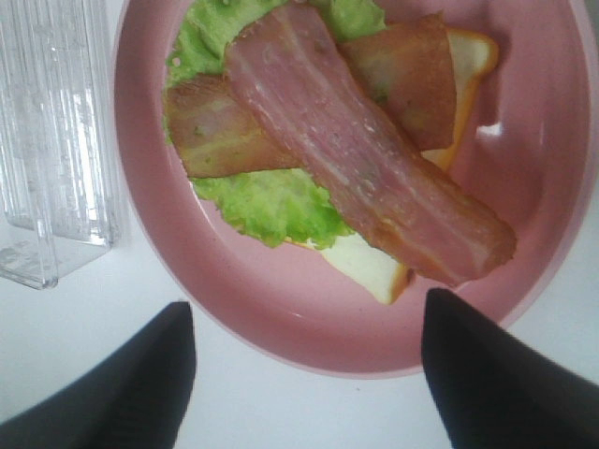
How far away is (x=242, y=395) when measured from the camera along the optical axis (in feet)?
0.927

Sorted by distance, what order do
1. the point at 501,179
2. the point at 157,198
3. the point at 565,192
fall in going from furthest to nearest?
the point at 157,198, the point at 501,179, the point at 565,192

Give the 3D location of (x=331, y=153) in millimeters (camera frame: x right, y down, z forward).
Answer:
(12, -20, 172)

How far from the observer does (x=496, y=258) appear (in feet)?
0.549

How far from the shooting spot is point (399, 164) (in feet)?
0.524

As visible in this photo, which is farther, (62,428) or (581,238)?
(581,238)

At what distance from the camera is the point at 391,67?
15.5cm

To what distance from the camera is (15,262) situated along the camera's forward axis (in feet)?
0.984

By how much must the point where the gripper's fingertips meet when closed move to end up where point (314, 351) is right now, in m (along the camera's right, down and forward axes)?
(0.007, 0.035, 0.096)

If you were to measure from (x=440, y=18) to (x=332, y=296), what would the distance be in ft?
0.430

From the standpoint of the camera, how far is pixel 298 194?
0.196 m

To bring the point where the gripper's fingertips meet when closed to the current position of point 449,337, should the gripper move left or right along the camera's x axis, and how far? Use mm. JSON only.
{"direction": "right", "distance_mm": 32}

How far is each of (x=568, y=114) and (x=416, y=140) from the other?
0.046 meters

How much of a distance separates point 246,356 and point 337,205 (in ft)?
0.440

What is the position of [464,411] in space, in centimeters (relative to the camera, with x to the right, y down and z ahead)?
(3.3, 4.1, 9.6)

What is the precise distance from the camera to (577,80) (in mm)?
139

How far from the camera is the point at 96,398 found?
0.248 feet

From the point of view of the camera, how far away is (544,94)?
6.12 inches

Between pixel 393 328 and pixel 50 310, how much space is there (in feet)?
0.940

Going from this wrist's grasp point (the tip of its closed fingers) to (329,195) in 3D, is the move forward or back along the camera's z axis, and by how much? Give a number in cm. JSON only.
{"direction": "forward", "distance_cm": 6.3}

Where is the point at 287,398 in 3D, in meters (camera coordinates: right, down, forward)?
(-0.006, 0.107, 0.264)

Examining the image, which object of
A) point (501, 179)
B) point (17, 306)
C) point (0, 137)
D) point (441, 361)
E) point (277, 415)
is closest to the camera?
point (441, 361)

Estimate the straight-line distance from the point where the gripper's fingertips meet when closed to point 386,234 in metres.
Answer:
0.068

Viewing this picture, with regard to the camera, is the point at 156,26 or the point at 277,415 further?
the point at 277,415

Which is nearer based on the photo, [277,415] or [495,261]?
[495,261]

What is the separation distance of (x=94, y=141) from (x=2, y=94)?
96mm

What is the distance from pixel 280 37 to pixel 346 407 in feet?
0.605
